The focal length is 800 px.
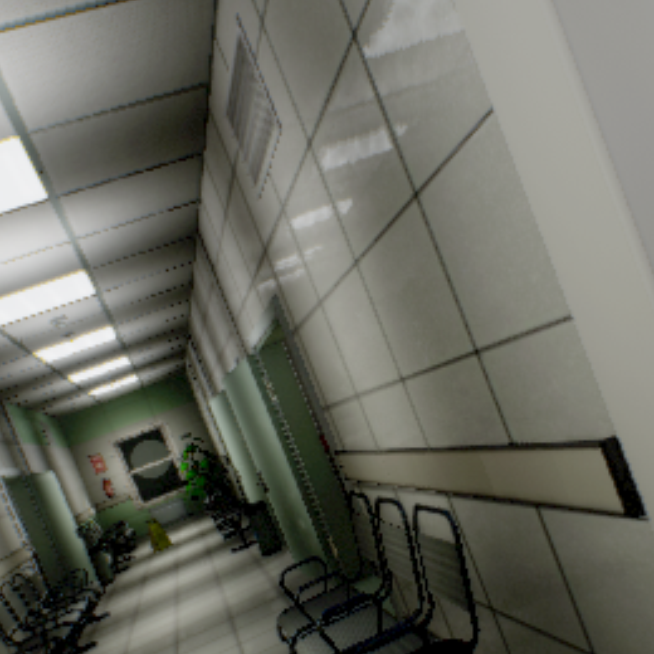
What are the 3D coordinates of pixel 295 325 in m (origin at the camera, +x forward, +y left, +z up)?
(4.75, 0.17, -0.02)

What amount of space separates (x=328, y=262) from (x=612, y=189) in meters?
2.18

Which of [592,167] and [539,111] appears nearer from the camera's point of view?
[592,167]

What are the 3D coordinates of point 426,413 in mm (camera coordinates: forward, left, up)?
(2990, -380, -343)

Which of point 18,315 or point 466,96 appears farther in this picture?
point 18,315

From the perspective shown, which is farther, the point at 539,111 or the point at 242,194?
the point at 242,194

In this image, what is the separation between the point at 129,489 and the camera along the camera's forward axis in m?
18.4

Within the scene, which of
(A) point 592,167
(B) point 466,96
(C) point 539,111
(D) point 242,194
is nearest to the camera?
(A) point 592,167

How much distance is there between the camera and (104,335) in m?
10.5

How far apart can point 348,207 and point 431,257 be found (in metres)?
0.68

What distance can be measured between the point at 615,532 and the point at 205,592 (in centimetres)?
756

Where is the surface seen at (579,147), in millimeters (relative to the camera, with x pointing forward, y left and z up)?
(1504, -468, 319)

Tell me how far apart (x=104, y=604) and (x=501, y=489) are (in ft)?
31.9

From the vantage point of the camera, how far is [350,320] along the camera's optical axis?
355 cm

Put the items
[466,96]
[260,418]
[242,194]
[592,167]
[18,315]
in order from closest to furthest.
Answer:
[592,167] < [466,96] < [242,194] < [260,418] < [18,315]

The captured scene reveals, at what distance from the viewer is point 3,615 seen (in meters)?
7.47

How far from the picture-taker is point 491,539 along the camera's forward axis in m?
2.77

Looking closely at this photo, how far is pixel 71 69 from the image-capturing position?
12.6 feet

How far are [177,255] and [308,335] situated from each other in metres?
3.70

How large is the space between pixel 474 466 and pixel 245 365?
429cm

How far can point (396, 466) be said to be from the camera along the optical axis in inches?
137

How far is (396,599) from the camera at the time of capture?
4709mm

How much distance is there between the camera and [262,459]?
290 inches
